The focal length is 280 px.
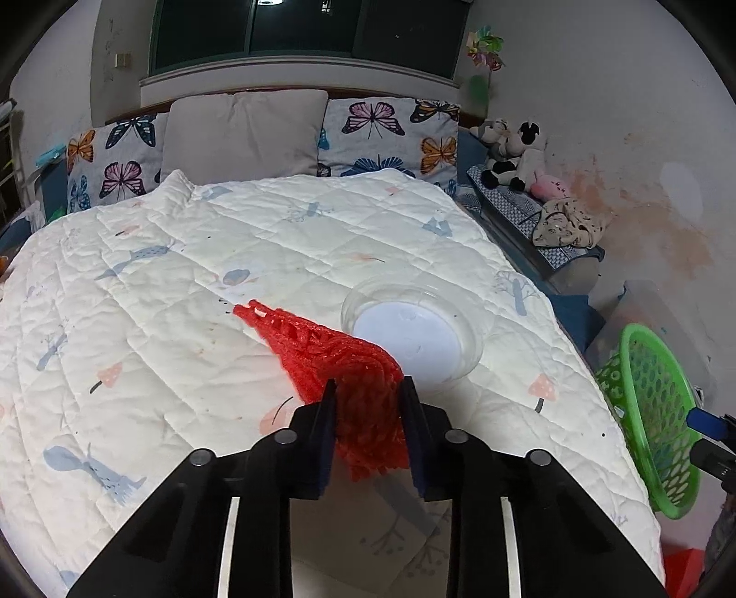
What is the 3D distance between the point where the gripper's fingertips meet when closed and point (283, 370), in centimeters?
5.8

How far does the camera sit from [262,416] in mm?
140

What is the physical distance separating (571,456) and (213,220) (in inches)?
15.27

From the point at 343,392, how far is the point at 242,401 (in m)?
0.067

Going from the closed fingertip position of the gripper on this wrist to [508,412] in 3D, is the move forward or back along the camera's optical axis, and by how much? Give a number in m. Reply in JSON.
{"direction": "forward", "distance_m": 0.030}

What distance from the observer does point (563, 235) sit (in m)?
0.728

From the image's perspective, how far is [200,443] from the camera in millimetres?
121

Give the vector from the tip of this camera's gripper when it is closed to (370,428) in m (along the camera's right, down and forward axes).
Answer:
(0.002, 0.014, -0.018)

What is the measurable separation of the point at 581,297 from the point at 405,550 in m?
1.083

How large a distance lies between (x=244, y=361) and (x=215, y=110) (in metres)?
0.984

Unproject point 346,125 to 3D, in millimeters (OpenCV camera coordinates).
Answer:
(-71, -639, 814)

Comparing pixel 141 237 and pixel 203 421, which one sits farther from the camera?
pixel 141 237

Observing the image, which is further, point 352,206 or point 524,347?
point 352,206

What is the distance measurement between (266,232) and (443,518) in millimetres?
273

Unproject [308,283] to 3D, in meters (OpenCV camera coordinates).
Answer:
(-0.045, -0.023, 0.217)

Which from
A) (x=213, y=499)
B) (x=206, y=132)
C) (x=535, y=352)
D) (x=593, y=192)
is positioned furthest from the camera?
(x=593, y=192)

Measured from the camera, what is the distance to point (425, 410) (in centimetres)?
9.4

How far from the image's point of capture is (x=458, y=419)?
154 millimetres

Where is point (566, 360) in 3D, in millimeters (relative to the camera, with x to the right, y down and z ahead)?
(174, 42, 200)

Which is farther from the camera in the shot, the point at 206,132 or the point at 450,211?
the point at 206,132

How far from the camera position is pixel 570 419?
15.8cm

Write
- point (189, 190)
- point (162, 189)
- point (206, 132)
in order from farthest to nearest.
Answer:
point (206, 132), point (189, 190), point (162, 189)

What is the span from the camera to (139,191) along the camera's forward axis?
692 mm

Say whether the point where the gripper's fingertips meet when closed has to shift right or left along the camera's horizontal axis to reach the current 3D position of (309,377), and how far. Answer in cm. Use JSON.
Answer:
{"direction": "left", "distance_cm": 2.6}

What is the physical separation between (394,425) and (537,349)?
6.20 inches

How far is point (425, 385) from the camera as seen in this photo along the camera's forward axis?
0.168 metres

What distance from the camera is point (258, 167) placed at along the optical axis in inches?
30.80
